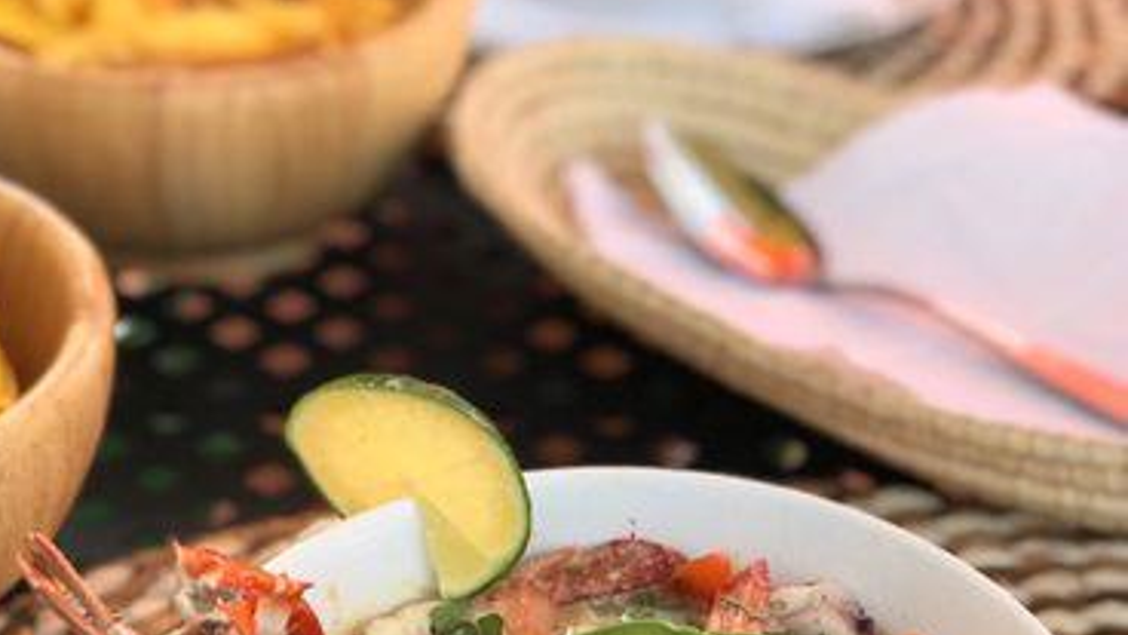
> Tell me how far it is between the spot at [875, 615] and the lime wedge located at [421, 467].
A. 2 inches
B. 4 inches
B
> Tell me how far it is between the spot at [19, 213] and the spot at [970, 464].
A. 5 inches
B. 9 inches
B
> What's the z-distance of the spot at [219, 480] from the camera?
A. 154 inches
B. 70 inches
C. 32 inches
C
> hey which is further back, the spot at [19, 213] or the spot at [875, 615]
A. the spot at [875, 615]
B. the spot at [19, 213]
B
> Find the depth of the lime wedge located at [421, 467].
A. 26 inches
B. 13 inches
C. 53 inches
A
> The spot at [970, 464]: less than 10 inches from camera?
A. No
B. Yes
A
